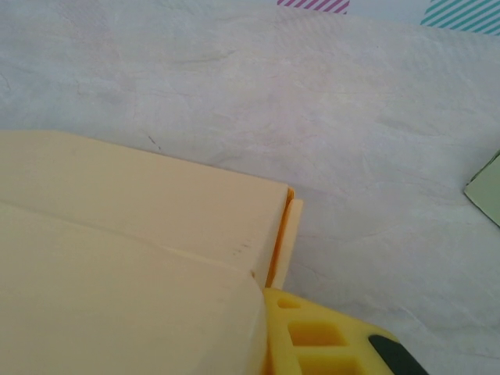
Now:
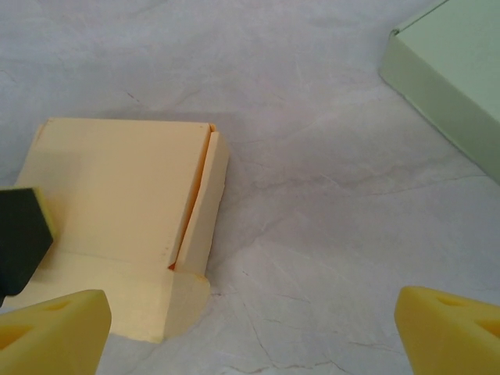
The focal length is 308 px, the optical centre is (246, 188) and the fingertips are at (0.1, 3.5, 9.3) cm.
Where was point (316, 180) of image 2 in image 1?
[392, 312]
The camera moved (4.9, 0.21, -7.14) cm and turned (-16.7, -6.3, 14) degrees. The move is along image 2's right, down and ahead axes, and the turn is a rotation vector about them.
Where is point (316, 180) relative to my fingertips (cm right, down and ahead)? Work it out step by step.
Same point in image 1: (392, 312)
Lens distortion: small
Corrected for the turn = (392, 312) rotated by (16.7, 6.3, -14) degrees = (442, 179)
Disparity in x = 442 - 316 = 126 px
Pixels from centre = 442 - 246 = 196 px
Depth = (focal length × move right - pixels from centre × move ahead) / disparity = (308 × 4.9 - 196 × (-7.14)) / 126 = (1509.2 - (-1399.44)) / 126 = 2908.64 / 126 = 23.1 cm
Right of the camera = (x - centre x) × depth / focal length = (316 - 246) × 23.1 / 308 = 5.2 cm
Down from the camera = (y - centre y) × depth / focal length = (180 - 188) × 23.1 / 308 = -0.6 cm
From the fingertips = (right, down, depth) - fingertips = (5.2, -0.6, 23.1) - (0.1, 3.5, 9.3) = (5.1, -4.1, 13.8) cm
Between the fingers? no
